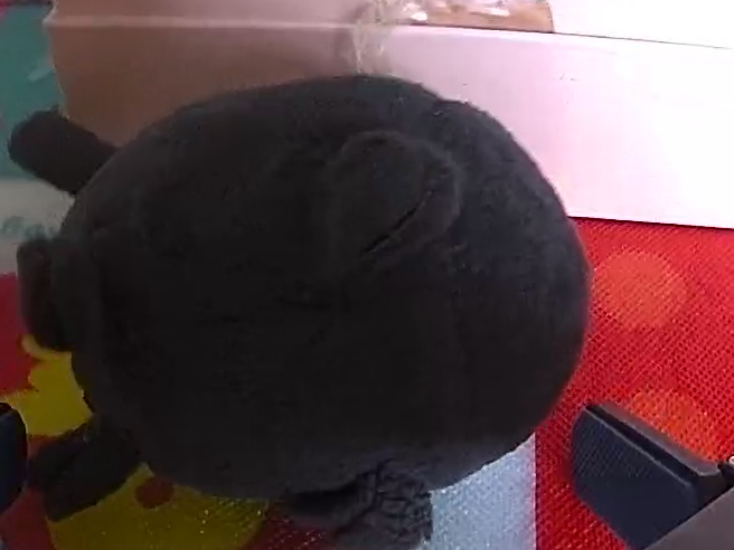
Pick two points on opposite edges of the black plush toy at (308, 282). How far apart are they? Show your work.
True size: about 6.1 cm
Endpoints: (222, 497), (391, 77)
Apparent size = sqrt((391 - 222)^2 + (497 - 77)^2) = 453 px
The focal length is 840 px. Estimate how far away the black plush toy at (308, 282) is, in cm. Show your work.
Distance from the camera = focal length * true size / apparent size = 840 * 6.1 / 453 = 11.3 cm
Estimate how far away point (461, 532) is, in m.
0.139
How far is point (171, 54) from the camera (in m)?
0.189
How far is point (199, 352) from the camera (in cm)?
10.3
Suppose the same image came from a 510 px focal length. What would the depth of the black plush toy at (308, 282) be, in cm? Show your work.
Distance from the camera = focal length * true size / apparent size = 510 * 6.1 / 453 = 6.9 cm
